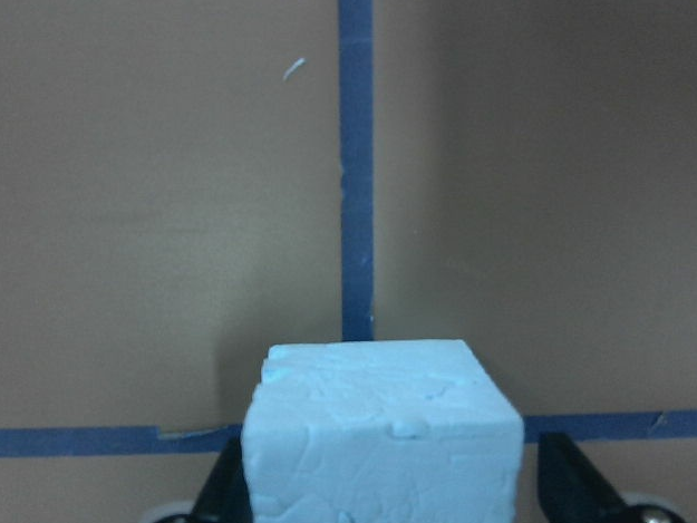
- What is the distance between the camera and the block @ (x=379, y=436)?
- About 0.108 m.
- How far back from the lens is the spot at pixel (x=369, y=265)?
- Estimated at 0.162 m.
